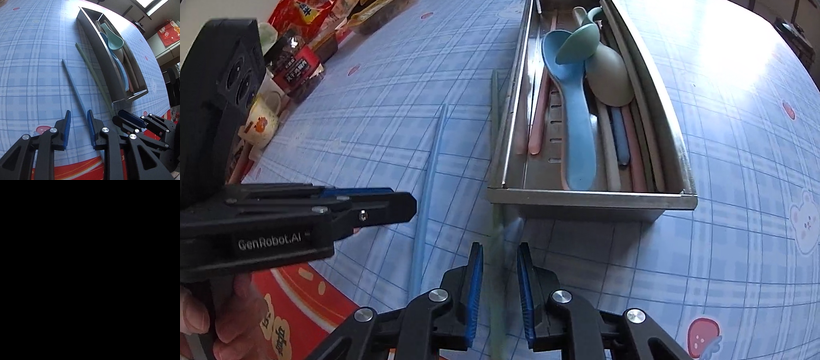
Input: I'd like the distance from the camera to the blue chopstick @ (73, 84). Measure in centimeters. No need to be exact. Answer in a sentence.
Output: In camera coordinates, the blue chopstick @ (73, 84) has a depth of 14 cm.
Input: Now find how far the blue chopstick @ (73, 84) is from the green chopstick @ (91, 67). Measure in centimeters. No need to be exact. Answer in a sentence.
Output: Measured point to point, the green chopstick @ (91, 67) and the blue chopstick @ (73, 84) are 5 cm apart.
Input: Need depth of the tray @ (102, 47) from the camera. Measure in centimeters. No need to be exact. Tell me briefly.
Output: From the lens, the tray @ (102, 47) is about 16 cm away.
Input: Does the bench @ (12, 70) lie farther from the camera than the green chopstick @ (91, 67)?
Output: no
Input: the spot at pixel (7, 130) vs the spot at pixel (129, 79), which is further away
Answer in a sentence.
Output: Depth comparison of the spot at pixel (7, 130) and the spot at pixel (129, 79): the farther is the spot at pixel (129, 79).
